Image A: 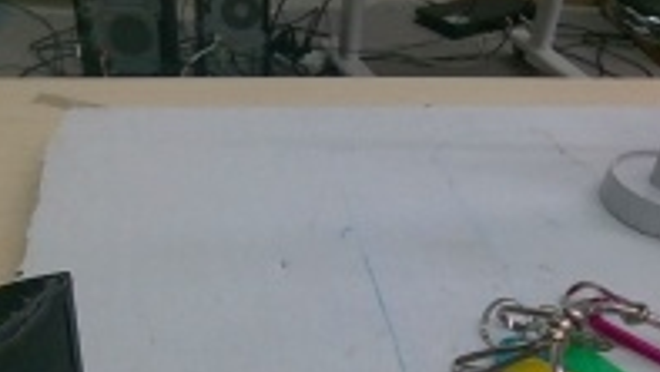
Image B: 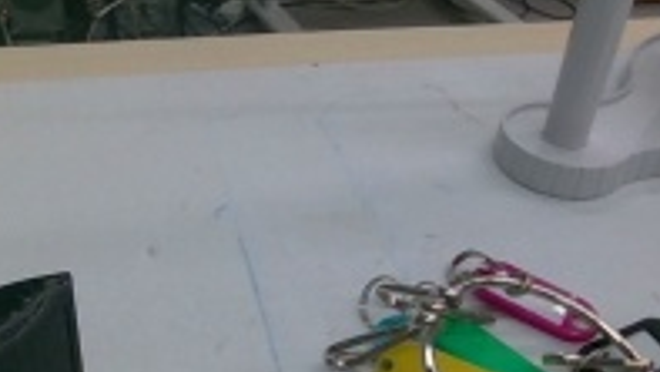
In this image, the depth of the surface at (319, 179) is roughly 12.1 inches.
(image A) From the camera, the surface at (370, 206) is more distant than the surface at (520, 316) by 2.3 inches.
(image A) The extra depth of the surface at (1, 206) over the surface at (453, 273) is 2.0 inches.
